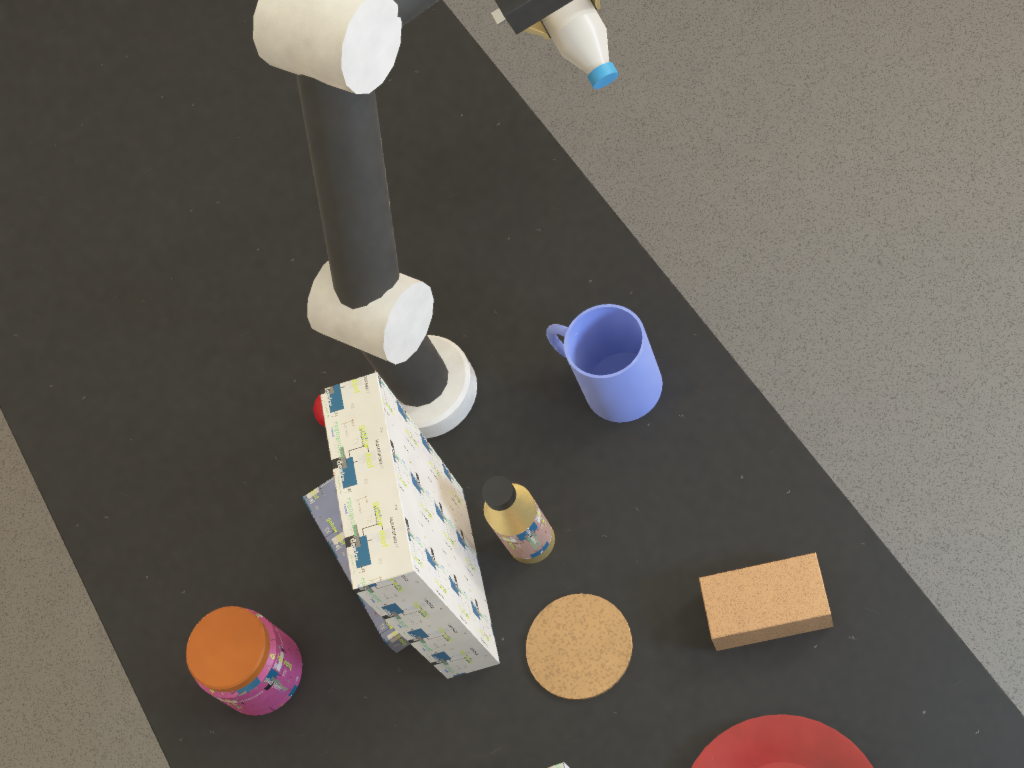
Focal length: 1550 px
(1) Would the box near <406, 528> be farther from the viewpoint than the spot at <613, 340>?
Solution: nope
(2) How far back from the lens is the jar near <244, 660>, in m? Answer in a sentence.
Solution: The jar near <244, 660> sits about 1.47 meters away.
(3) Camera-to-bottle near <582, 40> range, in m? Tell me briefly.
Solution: Looks like 1.60 meters.
